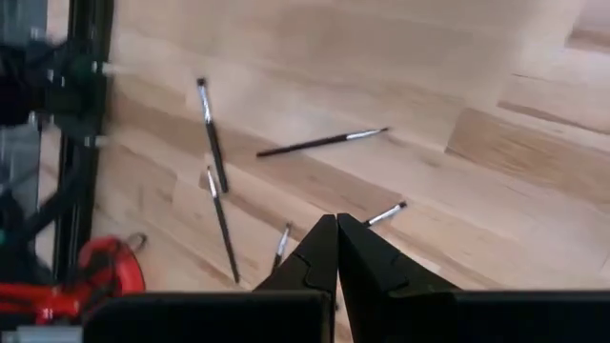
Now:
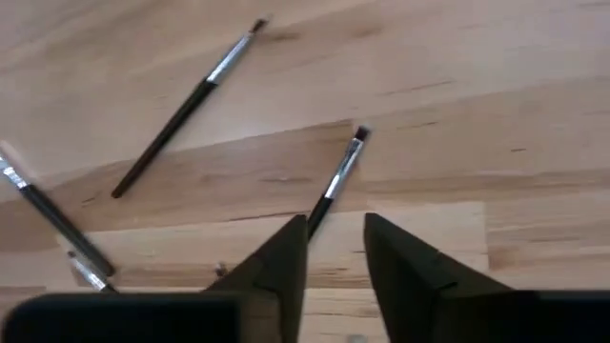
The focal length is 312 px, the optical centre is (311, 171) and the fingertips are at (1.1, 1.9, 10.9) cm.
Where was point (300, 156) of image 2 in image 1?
[366, 196]
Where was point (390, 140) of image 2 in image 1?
[413, 215]
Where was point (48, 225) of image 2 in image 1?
[207, 145]
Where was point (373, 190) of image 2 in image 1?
[393, 232]
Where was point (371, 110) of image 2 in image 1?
[413, 196]
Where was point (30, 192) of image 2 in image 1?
[208, 125]
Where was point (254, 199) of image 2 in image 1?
[328, 201]
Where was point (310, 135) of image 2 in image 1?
[377, 190]
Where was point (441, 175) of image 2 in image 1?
[428, 244]
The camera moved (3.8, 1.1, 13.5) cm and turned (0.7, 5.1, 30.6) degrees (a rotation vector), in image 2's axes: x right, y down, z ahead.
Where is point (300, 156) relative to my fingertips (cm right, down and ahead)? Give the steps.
Match in image 1: (366, 196)
Lens distortion: small
Without the rotation = (366, 196) rotated by (-0.7, -5.1, -30.6) degrees = (345, 175)
Shift in x = 345 - 300 = 45 px
Pixels from centre = 345 - 311 = 34 px
Depth = (focal length * move right - pixels from centre * move ahead) / shift = (312 * 3.8 - 34 * 13.5) / 45 = (1185.6 - 459) / 45 = 726.6 / 45 = 16.1 cm
Right of the camera = (x - centre x) * depth / focal length = (300 - 311) * 16.1 / 312 = -0.6 cm
Down from the camera = (y - centre y) * depth / focal length = (156 - 171) * 16.1 / 312 = -0.8 cm
From the fingertips = (right, down, depth) - fingertips = (-0.6, -0.8, 16.1) - (1.1, 1.9, 10.9) = (-1.7, -2.7, 5.2) cm
Between the fingers? no
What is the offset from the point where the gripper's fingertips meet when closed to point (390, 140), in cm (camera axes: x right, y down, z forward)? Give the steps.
Match in image 1: (413, 215)
Lens distortion: small
Without the rotation = (413, 215) rotated by (-0.7, -5.1, -30.6) degrees = (393, 168)
Shift in y = 168 - 140 = 28 px
Pixels from centre = 168 - 171 = -3 px
Depth = (focal length * move down - pixels from centre * move ahead) / shift = (312 * 1.1 - (-3) * 13.5) / 28 = (343.2 - (-40.5)) / 28 = 383.7 / 28 = 13.7 cm
Right of the camera = (x - centre x) * depth / focal length = (390 - 311) * 13.7 / 312 = 3.5 cm
Down from the camera = (y - centre y) * depth / focal length = (140 - 171) * 13.7 / 312 = -1.4 cm
From the fingertips = (right, down, depth) - fingertips = (3.5, -1.4, 13.7) - (1.1, 1.9, 10.9) = (2.4, -3.3, 2.8) cm
Between the fingers? no
